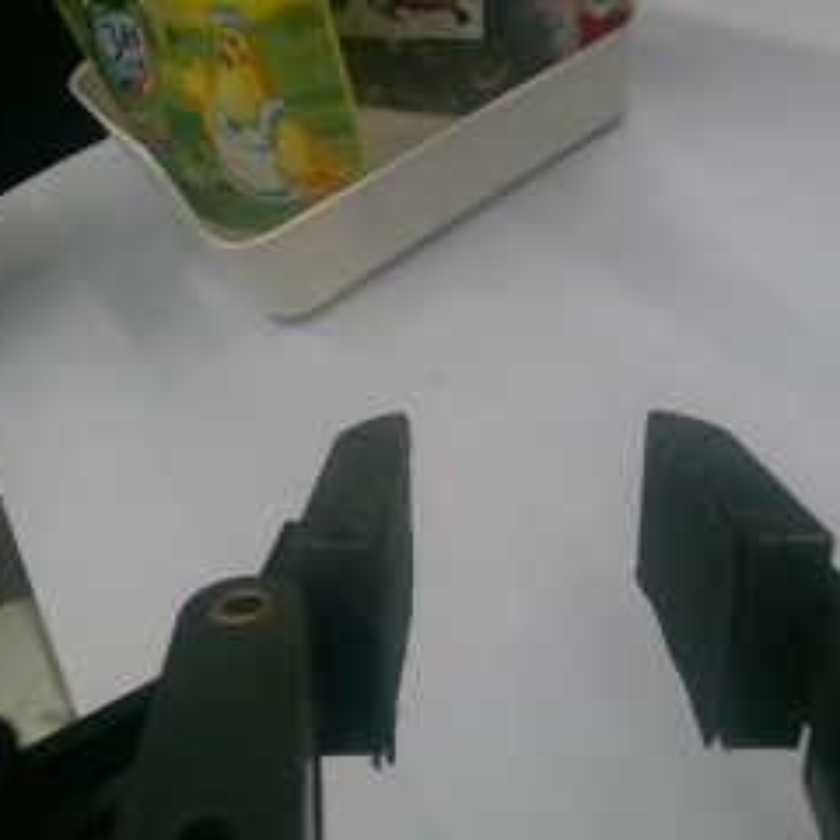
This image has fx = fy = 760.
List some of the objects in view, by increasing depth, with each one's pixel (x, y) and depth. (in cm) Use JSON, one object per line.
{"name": "green yellow snack box", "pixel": [250, 110], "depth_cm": 29.6}
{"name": "white plastic tray", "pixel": [428, 169], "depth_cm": 32.1}

